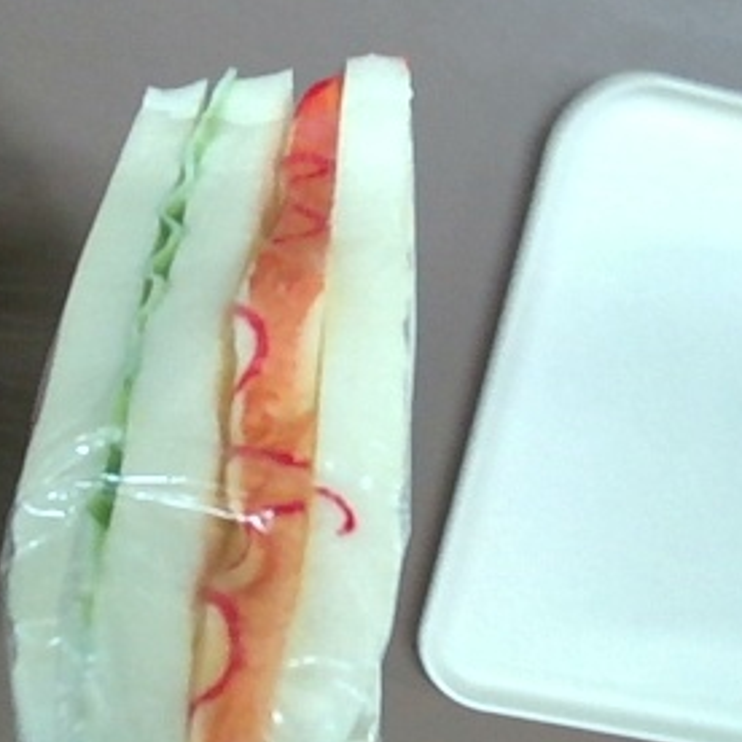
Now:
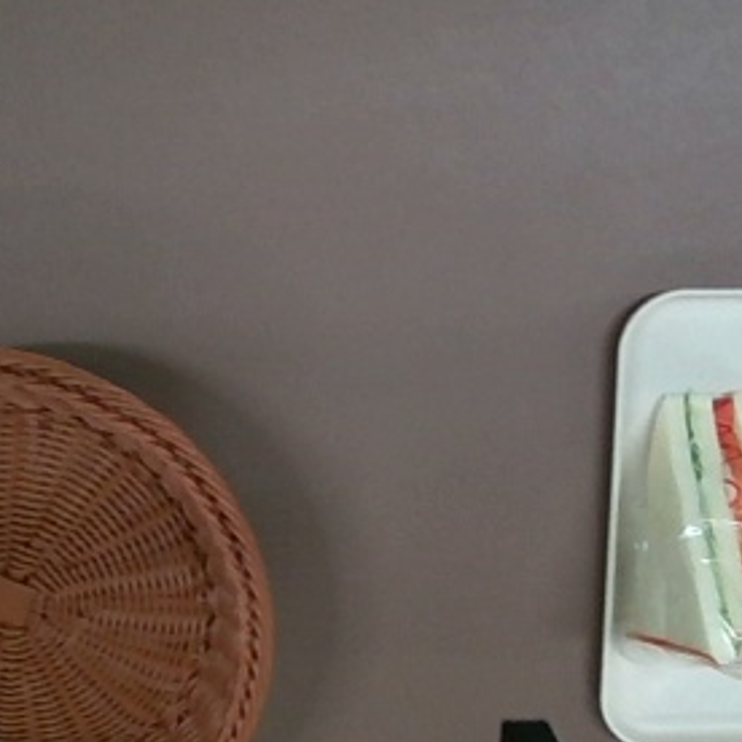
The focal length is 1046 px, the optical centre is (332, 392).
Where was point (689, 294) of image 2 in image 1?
[661, 86]
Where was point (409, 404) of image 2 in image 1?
hidden
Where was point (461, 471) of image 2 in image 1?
hidden
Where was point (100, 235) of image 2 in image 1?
out of view
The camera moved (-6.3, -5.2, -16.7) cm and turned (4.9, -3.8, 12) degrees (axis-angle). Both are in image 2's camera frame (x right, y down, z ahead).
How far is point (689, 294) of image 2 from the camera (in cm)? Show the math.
In image 1: (661, 86)
Lens distortion: small
Corrected for the turn = (661, 86) rotated by (-4.9, 3.8, -12) degrees = (667, 107)
Disparity in y = 107 − 294 = -187 px
Pixels from centre = 107 − 392 = -285 px
Depth = (focal length × move down − pixels from centre × move ahead) / disparity = (1046 × (-5.2) − (-285) × (-16.7)) / (-187) = (-5439.2 − 4759.5) / (-187) = -10198.7 / (-187) = 54.5 cm
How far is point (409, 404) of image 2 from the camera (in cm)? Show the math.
In image 1: hidden, so can't triangulate
Depth by eye ≈ 56.4 cm
